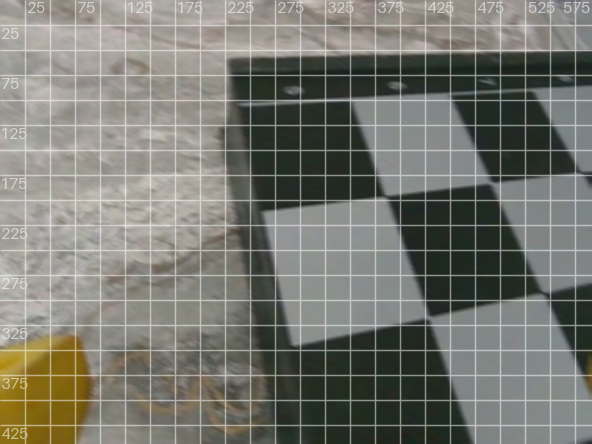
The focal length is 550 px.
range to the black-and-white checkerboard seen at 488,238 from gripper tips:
9 centimetres
